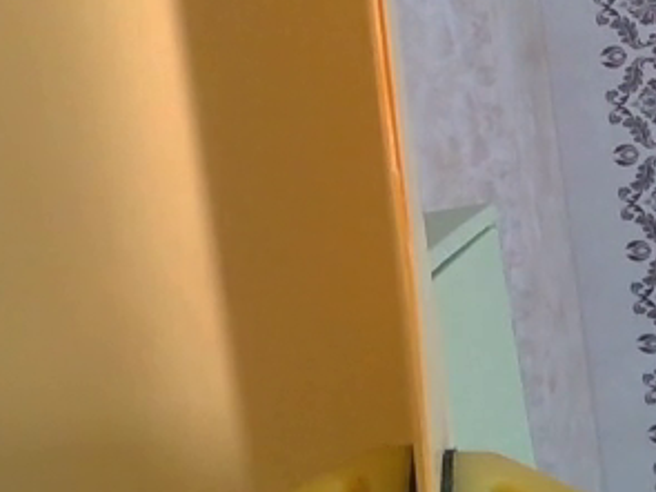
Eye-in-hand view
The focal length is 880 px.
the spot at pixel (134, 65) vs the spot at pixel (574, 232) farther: spot at pixel (574, 232)
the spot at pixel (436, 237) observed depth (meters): 0.251
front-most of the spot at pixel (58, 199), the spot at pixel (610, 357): spot at pixel (58, 199)
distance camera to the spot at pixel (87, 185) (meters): 0.103
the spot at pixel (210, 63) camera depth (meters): 0.102
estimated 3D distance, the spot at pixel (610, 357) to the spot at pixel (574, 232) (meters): 0.083
